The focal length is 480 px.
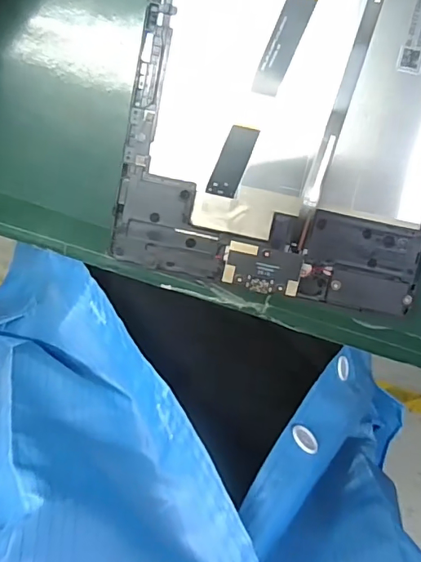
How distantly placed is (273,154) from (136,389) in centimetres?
19.2

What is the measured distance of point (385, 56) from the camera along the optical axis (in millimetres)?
206

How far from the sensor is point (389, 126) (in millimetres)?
215

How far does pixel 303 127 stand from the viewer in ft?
0.710

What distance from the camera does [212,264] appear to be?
9.14 inches

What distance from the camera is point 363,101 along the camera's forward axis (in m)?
0.212

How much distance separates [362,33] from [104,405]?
26.7cm

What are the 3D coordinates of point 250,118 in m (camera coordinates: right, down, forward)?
(0.019, -0.075, 0.217)

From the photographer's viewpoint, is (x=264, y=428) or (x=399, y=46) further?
(x=264, y=428)

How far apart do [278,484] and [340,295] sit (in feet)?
0.420

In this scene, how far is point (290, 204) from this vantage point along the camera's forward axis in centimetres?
22.2

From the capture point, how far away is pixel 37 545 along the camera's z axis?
0.204m

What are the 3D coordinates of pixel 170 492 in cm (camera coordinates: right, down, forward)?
(-2.1, 11.5, 27.8)

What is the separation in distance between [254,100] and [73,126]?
0.314 ft

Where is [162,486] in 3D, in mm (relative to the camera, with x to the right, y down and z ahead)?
(-26, 114, 283)

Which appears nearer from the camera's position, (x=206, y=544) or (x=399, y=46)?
(x=399, y=46)

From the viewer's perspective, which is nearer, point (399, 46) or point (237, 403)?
point (399, 46)

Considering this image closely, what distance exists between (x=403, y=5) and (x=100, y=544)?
0.881 ft

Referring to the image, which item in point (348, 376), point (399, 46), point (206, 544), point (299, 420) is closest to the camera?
point (399, 46)

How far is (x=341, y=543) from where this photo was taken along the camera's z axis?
27.3 centimetres

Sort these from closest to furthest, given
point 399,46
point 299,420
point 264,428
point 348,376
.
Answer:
1. point 399,46
2. point 299,420
3. point 264,428
4. point 348,376

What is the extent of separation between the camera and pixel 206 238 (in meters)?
0.230

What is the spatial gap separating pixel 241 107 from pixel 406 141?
0.078 m
